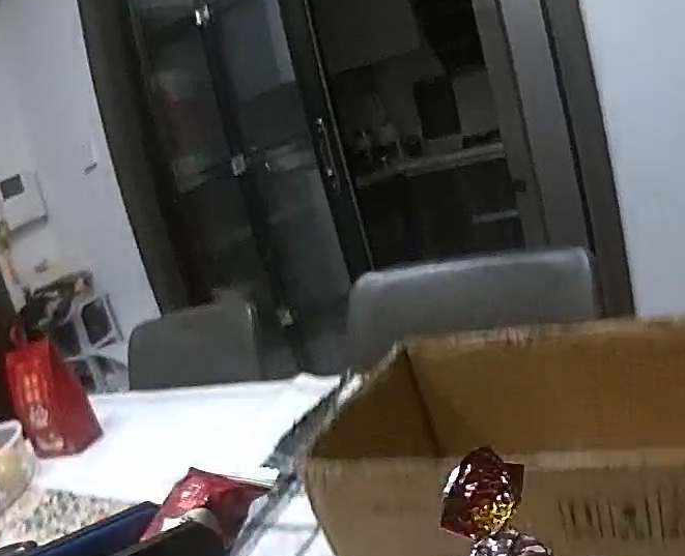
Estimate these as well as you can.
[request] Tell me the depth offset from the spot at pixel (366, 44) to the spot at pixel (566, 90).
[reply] Approx. -2.52 m
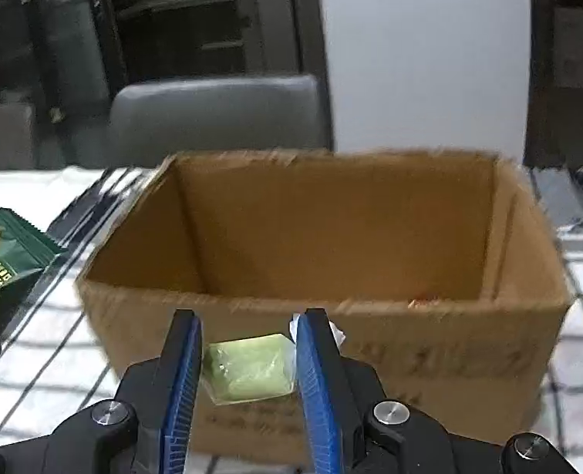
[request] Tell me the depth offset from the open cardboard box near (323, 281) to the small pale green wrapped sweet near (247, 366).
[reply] Approx. -0.25 m
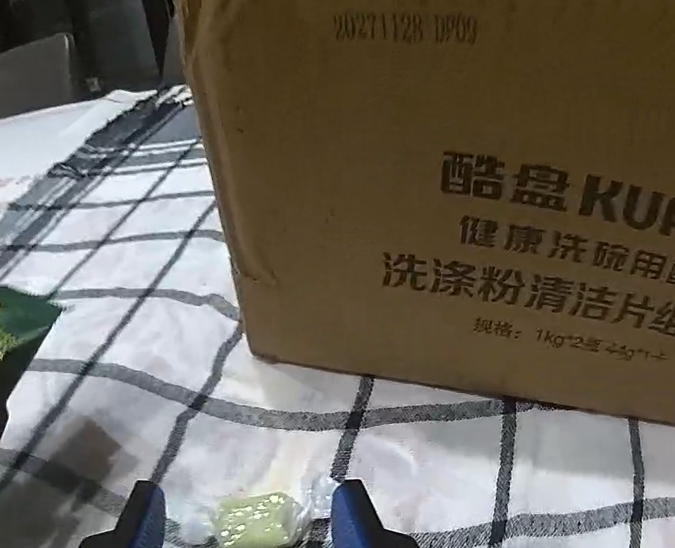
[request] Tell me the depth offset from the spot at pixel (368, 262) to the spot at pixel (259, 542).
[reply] Approx. -0.02 m
